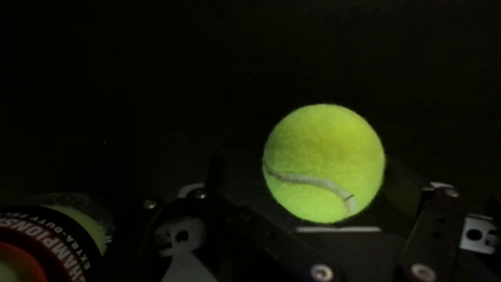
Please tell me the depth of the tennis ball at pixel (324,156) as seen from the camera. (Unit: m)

0.143 meters

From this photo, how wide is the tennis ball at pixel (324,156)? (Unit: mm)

64 millimeters

